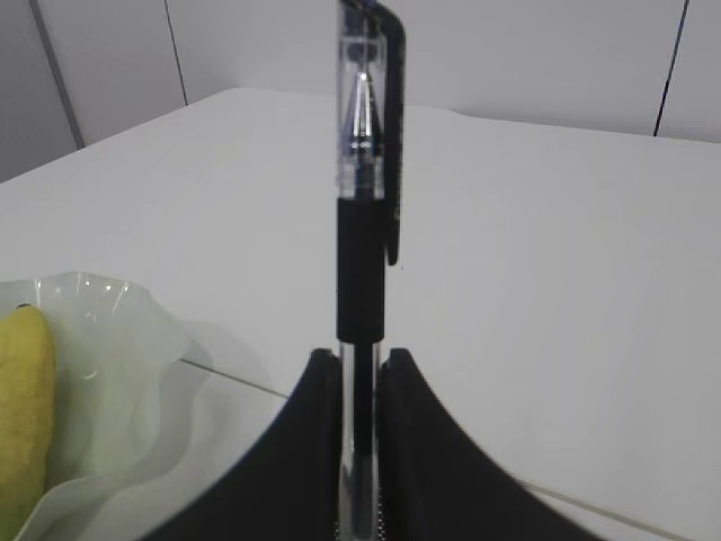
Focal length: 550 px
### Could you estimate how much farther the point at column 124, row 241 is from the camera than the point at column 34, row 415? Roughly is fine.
9 inches

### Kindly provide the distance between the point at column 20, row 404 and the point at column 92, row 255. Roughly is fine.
9 inches

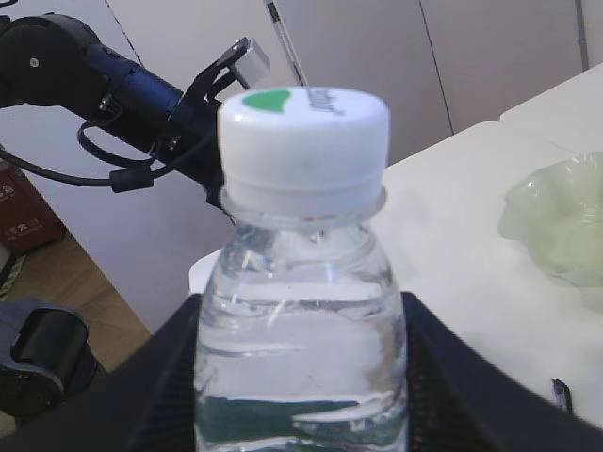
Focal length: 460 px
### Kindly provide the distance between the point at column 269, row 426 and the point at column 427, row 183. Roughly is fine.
28 inches

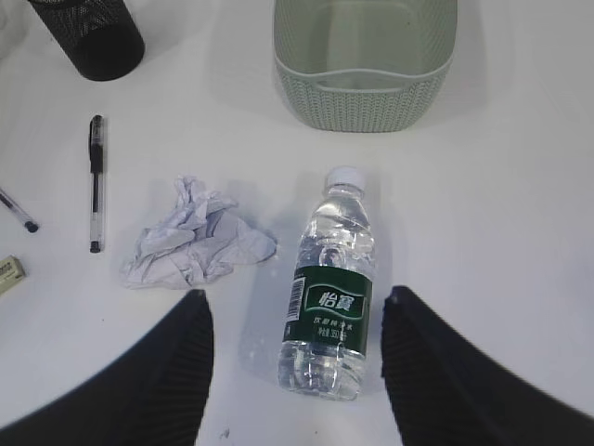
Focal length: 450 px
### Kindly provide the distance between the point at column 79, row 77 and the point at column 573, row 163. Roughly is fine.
20 inches

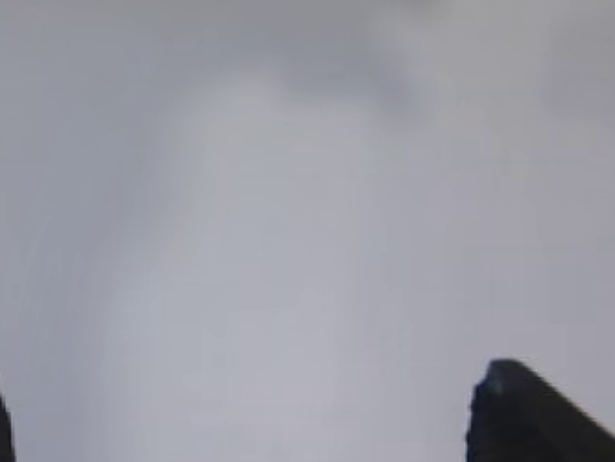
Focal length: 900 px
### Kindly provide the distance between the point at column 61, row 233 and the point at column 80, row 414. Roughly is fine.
2 inches

